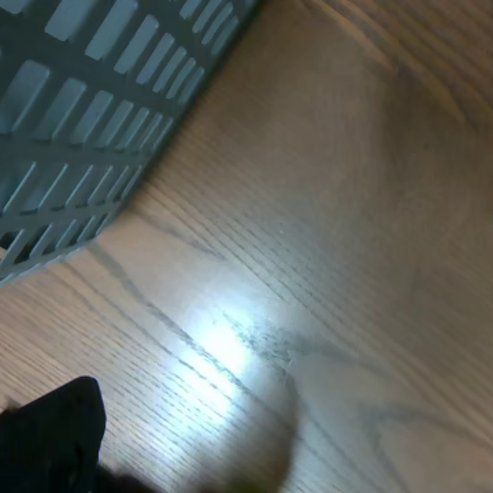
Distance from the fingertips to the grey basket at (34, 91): 14.1 cm.
